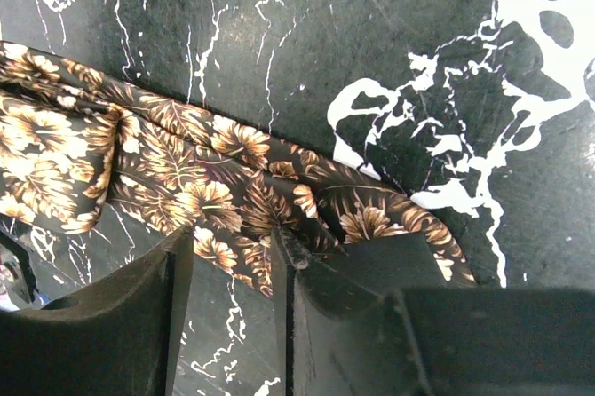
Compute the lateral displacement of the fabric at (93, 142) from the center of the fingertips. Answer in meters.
0.053m to the left

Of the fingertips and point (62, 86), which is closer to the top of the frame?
point (62, 86)

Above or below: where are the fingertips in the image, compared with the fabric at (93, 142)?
below

